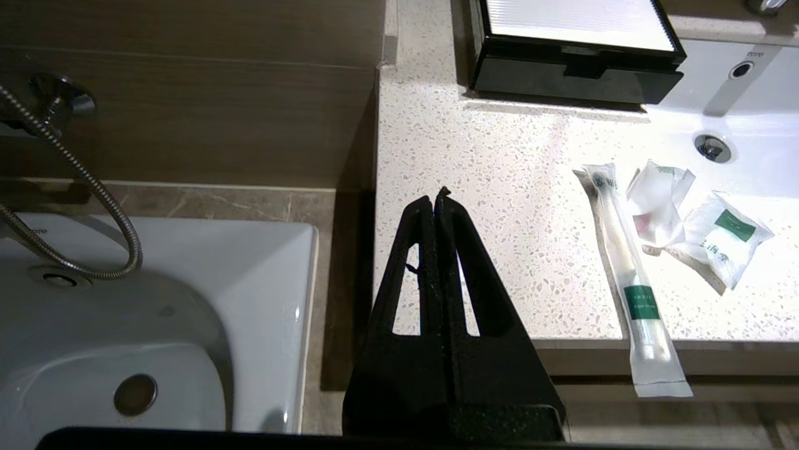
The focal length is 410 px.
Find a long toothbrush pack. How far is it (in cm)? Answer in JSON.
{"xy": [629, 275], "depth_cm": 34.3}
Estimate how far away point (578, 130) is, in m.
0.440
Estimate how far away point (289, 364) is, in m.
0.503
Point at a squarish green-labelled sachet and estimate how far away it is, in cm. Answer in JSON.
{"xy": [721, 238], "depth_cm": 36.0}
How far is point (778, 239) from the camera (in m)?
0.391
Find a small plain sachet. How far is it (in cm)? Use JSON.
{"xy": [657, 199], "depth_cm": 38.1}
